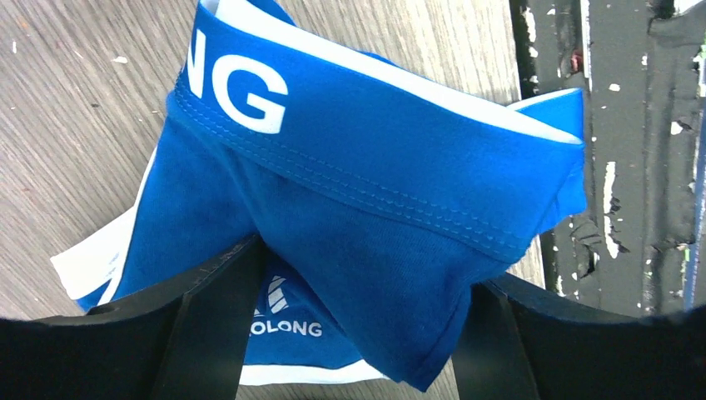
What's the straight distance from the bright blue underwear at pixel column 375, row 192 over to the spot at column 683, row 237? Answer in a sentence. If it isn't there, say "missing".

Measured point to point, the bright blue underwear at pixel column 375, row 192 and the spot at column 683, row 237 are 0.157 m apart.

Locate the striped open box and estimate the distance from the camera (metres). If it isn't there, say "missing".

missing

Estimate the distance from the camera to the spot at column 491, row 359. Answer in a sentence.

The camera is separated from the spot at column 491, row 359 by 0.090 m.

